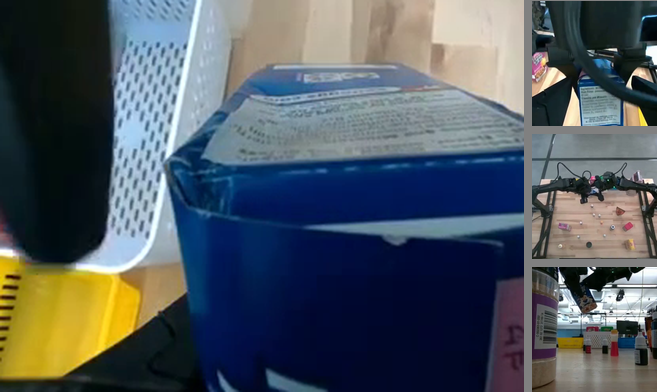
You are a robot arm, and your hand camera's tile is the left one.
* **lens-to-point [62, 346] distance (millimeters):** 361
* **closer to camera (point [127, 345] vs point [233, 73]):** point [127, 345]
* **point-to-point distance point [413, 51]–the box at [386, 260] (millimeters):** 330
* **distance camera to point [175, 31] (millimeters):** 384
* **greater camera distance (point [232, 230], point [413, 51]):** point [413, 51]
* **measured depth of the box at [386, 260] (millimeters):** 44
